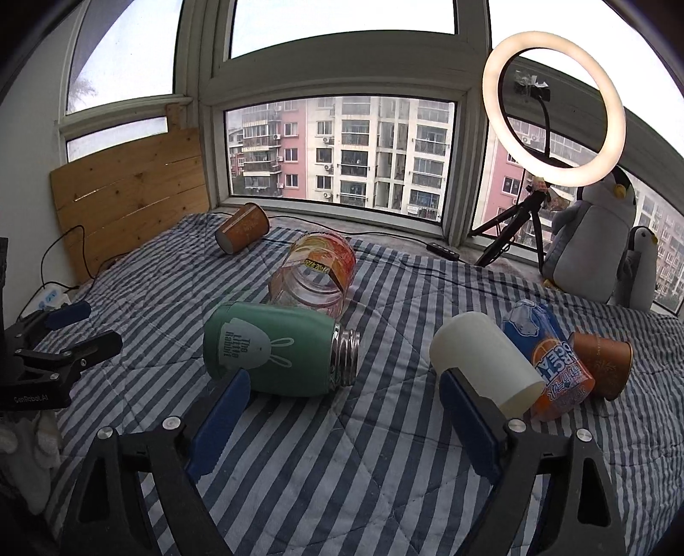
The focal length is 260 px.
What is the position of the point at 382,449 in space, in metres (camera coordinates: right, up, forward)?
(0.030, -0.116, 0.177)

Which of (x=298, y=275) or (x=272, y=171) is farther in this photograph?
(x=272, y=171)

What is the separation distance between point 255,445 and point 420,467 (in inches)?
4.99

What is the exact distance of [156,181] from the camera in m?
0.49

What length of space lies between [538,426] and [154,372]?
0.39m

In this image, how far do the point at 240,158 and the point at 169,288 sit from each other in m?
0.51

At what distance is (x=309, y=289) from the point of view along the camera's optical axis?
248 mm

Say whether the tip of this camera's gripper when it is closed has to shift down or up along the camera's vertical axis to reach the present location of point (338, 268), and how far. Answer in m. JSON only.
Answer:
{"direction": "up", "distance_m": 0.065}

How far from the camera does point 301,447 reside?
17.5 centimetres

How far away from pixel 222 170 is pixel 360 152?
0.42 meters

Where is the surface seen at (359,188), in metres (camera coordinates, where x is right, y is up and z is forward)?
(0.038, 0.258, 0.590)

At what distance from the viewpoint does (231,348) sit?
18.1 centimetres

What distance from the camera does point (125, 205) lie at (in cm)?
43.0

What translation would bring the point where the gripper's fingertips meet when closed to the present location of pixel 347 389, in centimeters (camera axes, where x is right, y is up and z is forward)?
(0.3, -4.5, 9.4)

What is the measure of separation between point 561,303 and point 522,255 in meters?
0.18

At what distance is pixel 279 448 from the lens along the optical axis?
0.17 metres

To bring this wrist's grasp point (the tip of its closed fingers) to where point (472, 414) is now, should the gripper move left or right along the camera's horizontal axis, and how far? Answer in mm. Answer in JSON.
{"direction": "right", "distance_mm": 44}

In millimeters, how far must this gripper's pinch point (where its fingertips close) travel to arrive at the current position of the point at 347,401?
99

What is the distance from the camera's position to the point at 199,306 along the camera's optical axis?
31.2cm

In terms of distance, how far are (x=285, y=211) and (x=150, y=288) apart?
402 millimetres

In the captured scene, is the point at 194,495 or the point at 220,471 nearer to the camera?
the point at 194,495

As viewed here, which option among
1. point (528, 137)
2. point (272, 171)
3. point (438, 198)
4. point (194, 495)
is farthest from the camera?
point (272, 171)

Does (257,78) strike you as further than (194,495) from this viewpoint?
Yes

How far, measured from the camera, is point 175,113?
1.533ft

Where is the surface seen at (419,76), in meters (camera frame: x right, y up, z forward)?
(0.141, 0.407, 0.345)

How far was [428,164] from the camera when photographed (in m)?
0.49

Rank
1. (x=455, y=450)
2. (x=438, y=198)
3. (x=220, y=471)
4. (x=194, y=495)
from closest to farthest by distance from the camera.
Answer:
(x=194, y=495)
(x=220, y=471)
(x=455, y=450)
(x=438, y=198)
